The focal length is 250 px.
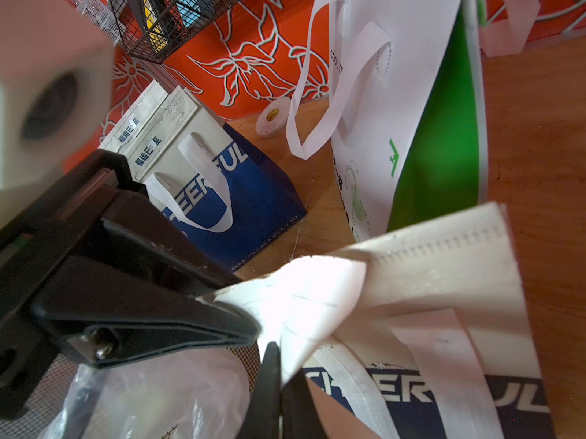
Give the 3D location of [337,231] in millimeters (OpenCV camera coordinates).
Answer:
(70, 17, 398)

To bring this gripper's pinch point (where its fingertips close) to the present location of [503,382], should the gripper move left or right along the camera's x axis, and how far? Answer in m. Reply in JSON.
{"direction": "right", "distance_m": 0.074}

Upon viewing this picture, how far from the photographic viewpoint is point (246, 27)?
0.534 meters

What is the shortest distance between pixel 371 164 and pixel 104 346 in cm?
21.1

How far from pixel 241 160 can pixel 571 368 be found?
0.384 meters

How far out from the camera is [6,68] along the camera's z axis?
1.50 inches

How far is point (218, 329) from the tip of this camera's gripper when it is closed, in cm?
2.9

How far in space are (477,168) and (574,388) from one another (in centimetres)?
18.8

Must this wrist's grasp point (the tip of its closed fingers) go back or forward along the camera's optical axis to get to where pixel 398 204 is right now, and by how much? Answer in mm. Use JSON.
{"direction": "forward", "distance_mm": 95}

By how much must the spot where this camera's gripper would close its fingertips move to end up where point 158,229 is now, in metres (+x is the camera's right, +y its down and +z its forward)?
(-0.057, -0.044, 0.013)

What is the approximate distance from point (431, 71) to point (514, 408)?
0.428ft

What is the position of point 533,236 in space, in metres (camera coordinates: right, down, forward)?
(0.245, 0.016, 0.264)

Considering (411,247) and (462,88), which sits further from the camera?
(462,88)

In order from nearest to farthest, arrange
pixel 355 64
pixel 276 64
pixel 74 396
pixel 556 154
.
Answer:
1. pixel 74 396
2. pixel 355 64
3. pixel 556 154
4. pixel 276 64

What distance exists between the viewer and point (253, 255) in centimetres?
47.4

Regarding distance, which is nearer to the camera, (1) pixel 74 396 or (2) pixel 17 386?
(2) pixel 17 386

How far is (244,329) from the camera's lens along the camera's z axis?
108 millimetres

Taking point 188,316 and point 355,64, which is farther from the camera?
point 355,64

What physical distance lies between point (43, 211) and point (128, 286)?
0.049m

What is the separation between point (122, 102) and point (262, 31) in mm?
501

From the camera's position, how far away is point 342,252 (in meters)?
0.077

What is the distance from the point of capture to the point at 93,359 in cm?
10.6

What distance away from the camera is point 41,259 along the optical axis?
8.4cm

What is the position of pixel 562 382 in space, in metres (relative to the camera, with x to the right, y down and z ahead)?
(0.220, 0.124, 0.216)

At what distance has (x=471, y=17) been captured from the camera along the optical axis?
0.339 ft

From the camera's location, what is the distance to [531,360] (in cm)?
7.9

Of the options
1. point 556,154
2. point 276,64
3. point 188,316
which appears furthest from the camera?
point 276,64
